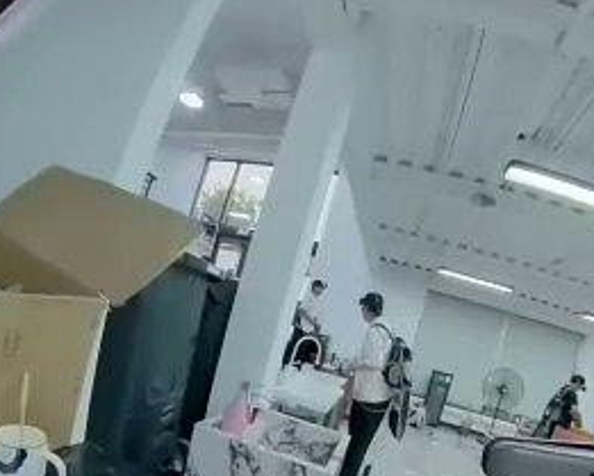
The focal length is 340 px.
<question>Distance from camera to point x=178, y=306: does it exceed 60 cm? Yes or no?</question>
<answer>yes</answer>
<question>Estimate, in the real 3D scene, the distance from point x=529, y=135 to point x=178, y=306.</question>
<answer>252.1 cm</answer>
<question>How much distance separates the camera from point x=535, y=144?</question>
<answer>228.9 cm</answer>
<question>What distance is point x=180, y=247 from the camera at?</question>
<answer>66.2 cm</answer>
